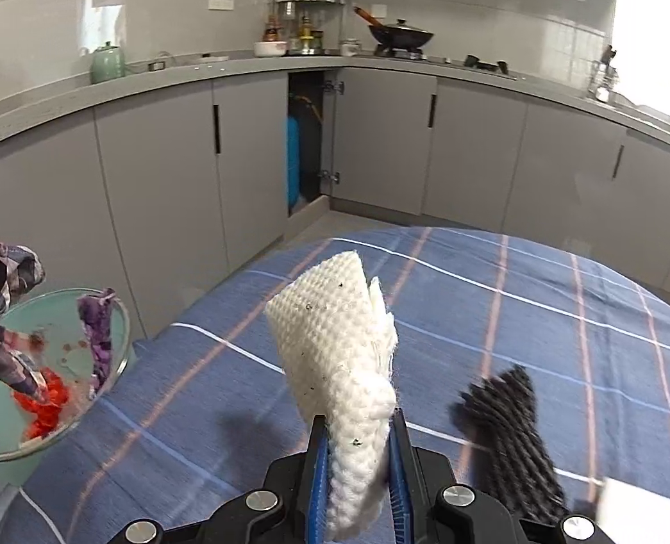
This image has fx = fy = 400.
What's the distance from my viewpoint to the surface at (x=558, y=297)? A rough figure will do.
approximately 351 millimeters
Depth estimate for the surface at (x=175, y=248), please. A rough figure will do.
approximately 1044 millimeters
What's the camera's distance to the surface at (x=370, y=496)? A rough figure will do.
approximately 94 millimeters
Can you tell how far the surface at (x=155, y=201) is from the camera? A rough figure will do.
approximately 928 millimeters
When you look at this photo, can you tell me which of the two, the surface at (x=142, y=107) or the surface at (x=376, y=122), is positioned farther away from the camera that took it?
the surface at (x=376, y=122)
